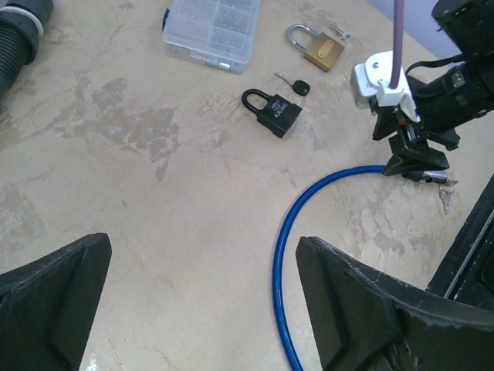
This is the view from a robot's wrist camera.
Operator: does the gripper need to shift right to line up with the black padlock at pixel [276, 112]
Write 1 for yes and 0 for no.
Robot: 1
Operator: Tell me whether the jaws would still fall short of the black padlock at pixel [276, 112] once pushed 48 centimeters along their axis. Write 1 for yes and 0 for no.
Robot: 0
